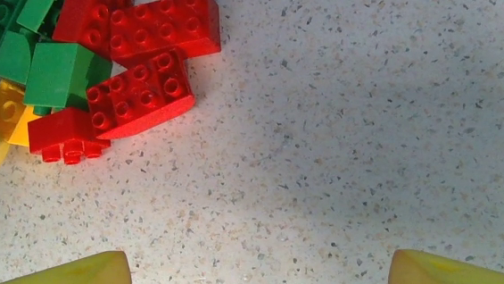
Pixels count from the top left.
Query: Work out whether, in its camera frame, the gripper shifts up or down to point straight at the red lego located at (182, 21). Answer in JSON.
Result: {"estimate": "up"}
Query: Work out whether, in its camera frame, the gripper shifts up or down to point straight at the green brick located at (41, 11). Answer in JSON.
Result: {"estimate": "up"}
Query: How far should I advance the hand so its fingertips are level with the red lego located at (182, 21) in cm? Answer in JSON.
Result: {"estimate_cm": 13.7}
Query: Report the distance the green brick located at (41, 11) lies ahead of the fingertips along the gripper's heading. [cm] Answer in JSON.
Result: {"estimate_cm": 15.6}
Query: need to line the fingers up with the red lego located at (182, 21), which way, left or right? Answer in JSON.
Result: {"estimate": "left"}
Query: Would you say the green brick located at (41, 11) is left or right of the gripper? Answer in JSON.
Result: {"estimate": "left"}
